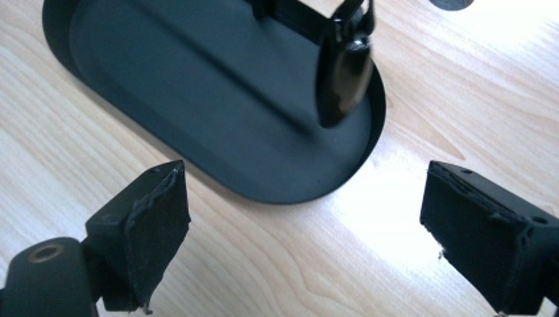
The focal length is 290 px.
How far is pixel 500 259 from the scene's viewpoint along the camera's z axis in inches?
2.62

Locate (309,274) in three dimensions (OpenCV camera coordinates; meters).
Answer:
(0.023, 0.088, 0.216)

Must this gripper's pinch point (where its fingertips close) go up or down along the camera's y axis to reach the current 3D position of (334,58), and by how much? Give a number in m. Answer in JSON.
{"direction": "up", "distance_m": 0.063}

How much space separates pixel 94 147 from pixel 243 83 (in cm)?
13.6

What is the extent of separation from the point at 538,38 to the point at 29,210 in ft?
1.504

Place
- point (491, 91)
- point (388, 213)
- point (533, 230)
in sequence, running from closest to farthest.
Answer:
1. point (533, 230)
2. point (388, 213)
3. point (491, 91)

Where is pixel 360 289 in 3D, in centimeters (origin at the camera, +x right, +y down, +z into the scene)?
(6.1, 9.9, 21.4)

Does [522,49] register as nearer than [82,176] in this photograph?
No

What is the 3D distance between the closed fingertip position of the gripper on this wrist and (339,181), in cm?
12.5

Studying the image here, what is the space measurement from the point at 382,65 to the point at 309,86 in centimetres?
6.9

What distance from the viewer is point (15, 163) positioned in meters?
0.236

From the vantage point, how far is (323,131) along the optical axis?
9.40 inches

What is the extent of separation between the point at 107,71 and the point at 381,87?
0.238 metres

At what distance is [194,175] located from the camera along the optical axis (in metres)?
0.233

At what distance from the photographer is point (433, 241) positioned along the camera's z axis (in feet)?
0.723

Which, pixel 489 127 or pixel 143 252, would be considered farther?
pixel 489 127

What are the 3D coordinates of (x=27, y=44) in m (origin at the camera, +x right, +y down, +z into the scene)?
(-0.229, -0.104, 0.259)

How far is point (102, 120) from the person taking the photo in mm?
243

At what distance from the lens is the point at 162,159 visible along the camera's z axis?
23.6cm

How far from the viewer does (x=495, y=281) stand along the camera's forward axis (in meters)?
0.068

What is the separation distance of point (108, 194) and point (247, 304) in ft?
0.458

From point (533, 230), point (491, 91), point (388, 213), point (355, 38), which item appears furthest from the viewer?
point (491, 91)

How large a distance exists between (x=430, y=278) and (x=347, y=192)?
8.8 centimetres

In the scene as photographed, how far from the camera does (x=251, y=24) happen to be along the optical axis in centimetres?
26.0

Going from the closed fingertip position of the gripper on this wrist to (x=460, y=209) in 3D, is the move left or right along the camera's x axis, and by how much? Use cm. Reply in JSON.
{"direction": "right", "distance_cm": 4.0}

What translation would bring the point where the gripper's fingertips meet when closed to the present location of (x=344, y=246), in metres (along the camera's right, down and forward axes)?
(0.042, 0.061, 0.108)
